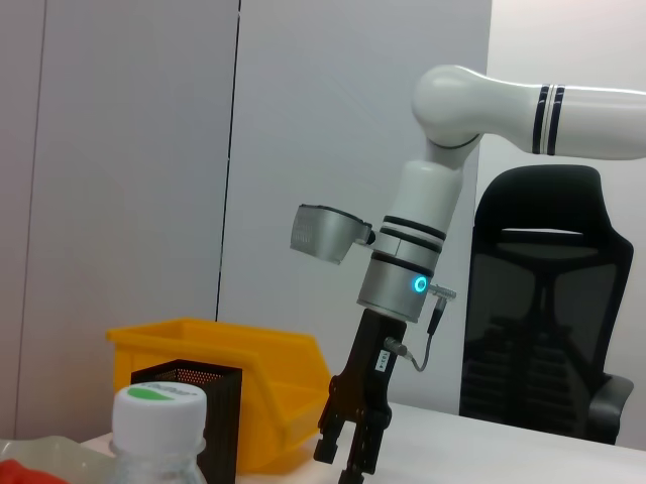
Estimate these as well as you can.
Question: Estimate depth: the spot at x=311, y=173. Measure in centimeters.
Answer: roughly 95.8 centimeters

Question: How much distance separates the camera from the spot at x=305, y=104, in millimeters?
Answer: roughly 961 millimeters

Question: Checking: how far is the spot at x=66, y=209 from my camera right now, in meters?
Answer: roughly 0.679 meters

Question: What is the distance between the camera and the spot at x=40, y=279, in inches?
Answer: roughly 25.7 inches

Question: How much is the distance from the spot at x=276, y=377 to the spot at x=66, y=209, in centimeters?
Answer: roughly 30.1 centimeters

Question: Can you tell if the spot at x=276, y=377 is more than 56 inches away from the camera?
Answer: no

